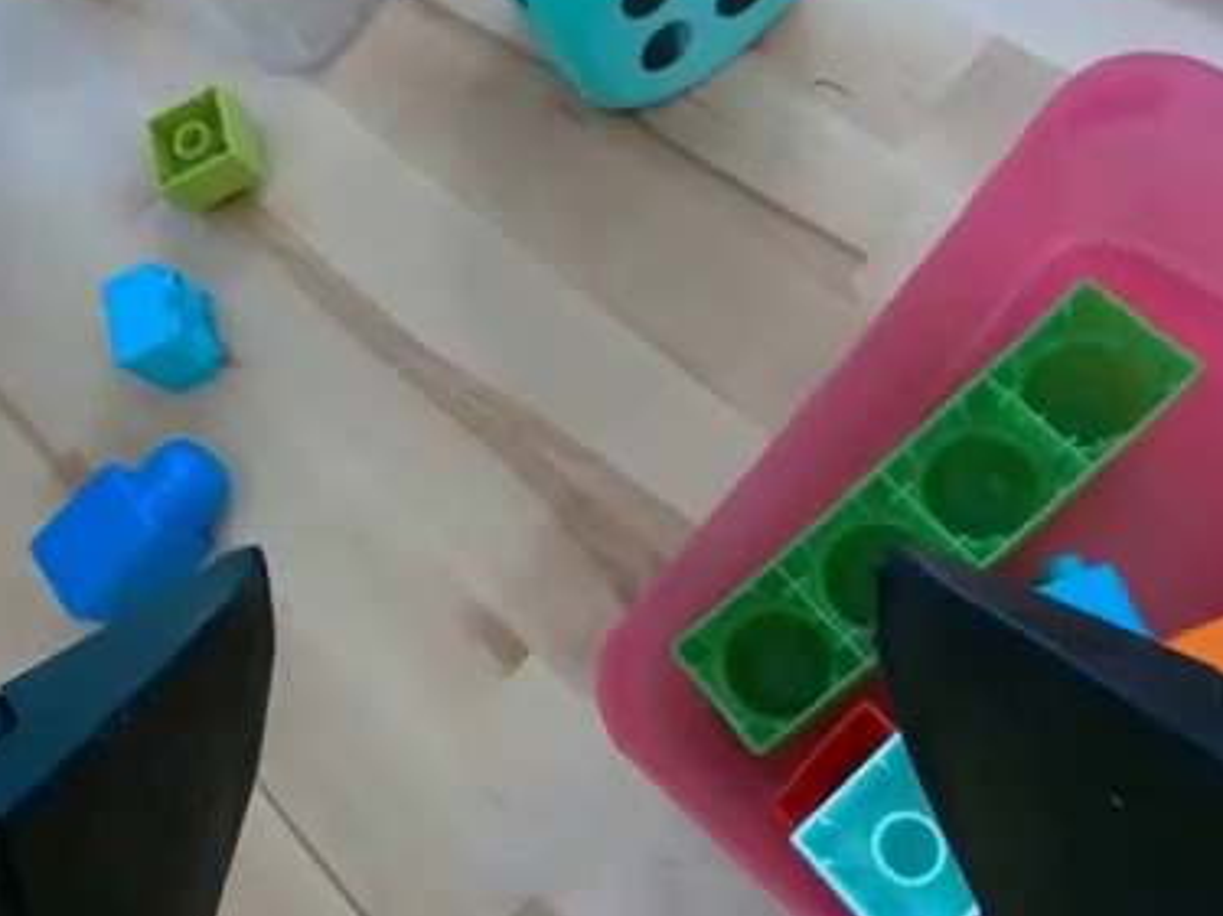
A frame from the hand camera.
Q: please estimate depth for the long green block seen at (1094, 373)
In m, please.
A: Around 0.24 meters.
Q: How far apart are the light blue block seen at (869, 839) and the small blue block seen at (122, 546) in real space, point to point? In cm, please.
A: I get 22 centimeters.
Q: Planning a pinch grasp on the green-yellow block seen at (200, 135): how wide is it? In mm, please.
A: 38 millimeters or so.
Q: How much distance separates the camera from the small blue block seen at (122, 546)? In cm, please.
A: It's 32 centimeters away.
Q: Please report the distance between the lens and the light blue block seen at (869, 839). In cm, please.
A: Around 21 centimeters.
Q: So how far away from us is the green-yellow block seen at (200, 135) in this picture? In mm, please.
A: I'd estimate 372 millimeters.
